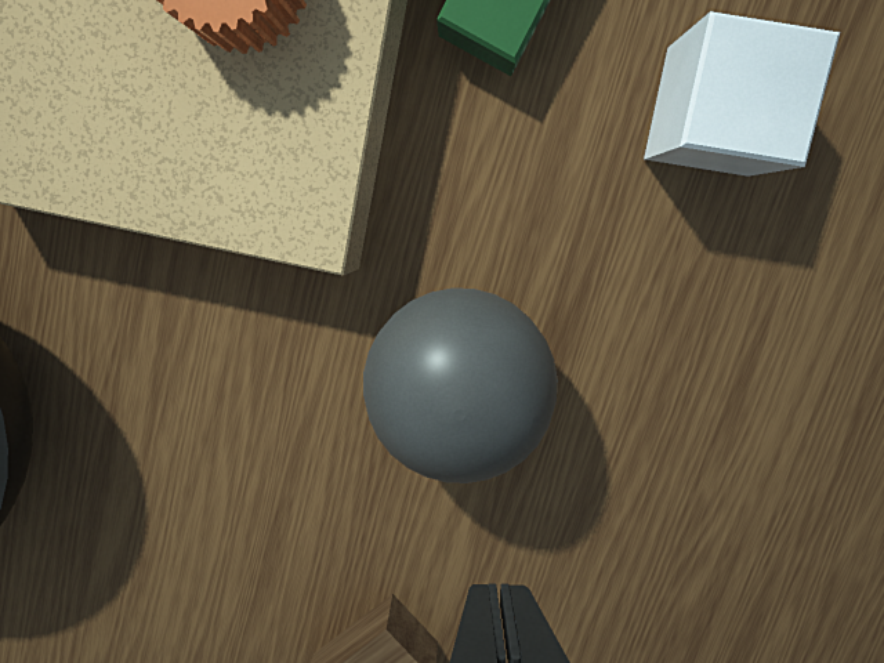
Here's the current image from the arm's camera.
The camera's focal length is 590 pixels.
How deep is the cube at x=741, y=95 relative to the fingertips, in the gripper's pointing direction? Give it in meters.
about 0.104 meters

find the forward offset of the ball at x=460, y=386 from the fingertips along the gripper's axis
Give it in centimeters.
about 7.6 centimeters

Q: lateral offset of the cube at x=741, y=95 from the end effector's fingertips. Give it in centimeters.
right: 8.1 centimeters

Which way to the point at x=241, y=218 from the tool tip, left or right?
left

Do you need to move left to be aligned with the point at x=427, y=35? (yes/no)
yes

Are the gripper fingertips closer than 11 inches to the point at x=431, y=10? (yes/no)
yes

